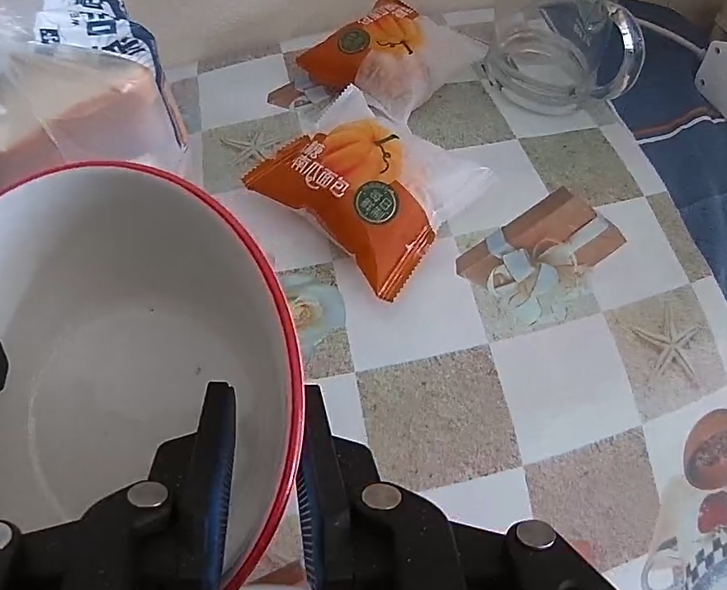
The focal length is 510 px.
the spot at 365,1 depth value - 350 mm.
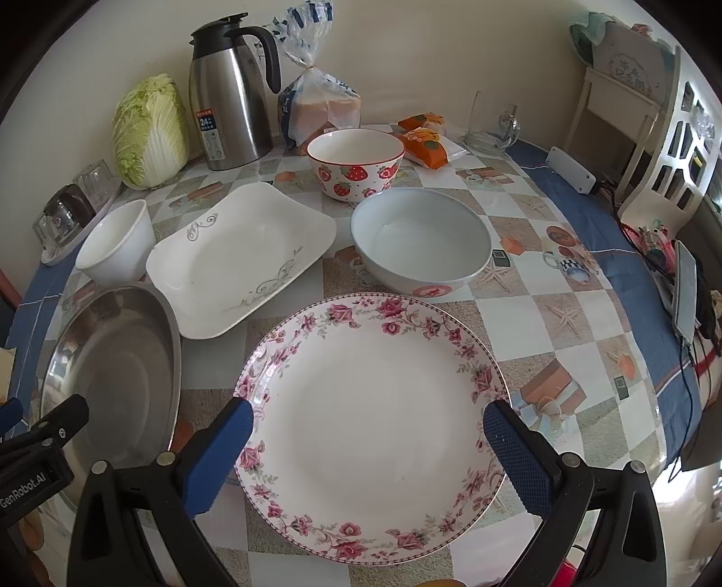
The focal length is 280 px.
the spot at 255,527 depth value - 134 mm.
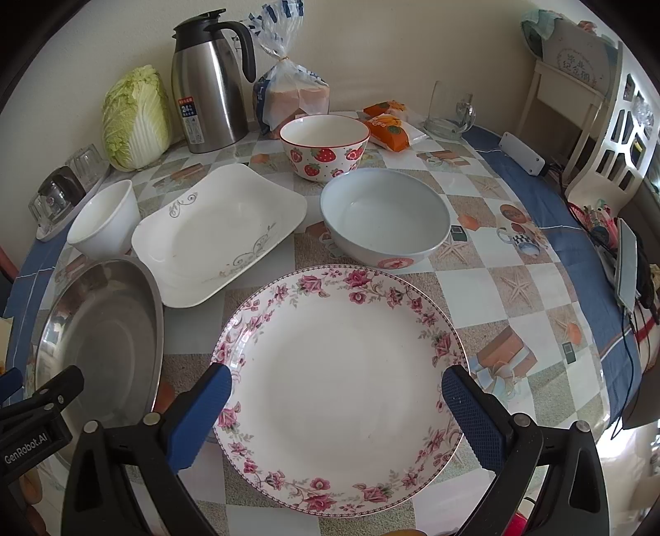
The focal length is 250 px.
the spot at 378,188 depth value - 238 mm.
